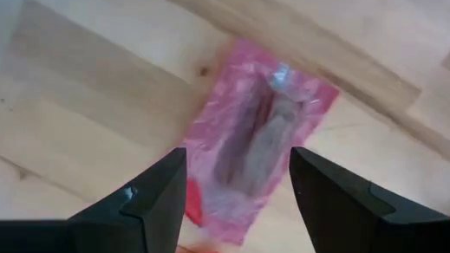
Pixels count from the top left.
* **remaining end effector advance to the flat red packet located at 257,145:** 54 mm
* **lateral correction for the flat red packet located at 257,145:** right
